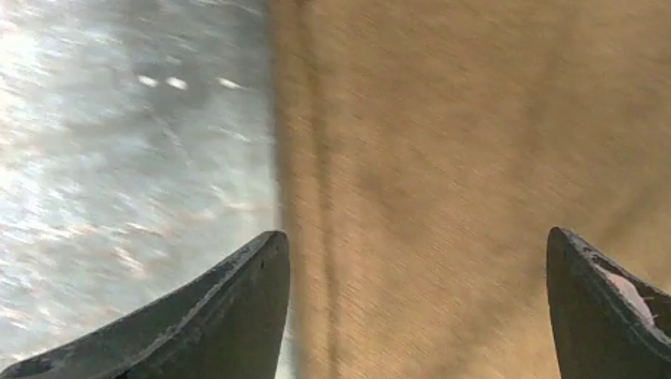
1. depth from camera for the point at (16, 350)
202 mm.
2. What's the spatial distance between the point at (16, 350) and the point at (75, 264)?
33 mm.
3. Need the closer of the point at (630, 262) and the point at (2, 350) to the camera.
The point at (2, 350).
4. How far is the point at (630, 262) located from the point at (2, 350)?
227 mm.
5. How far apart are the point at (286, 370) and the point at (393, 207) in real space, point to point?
74 mm.
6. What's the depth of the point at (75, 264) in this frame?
195 mm.
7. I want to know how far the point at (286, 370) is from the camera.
233 mm.
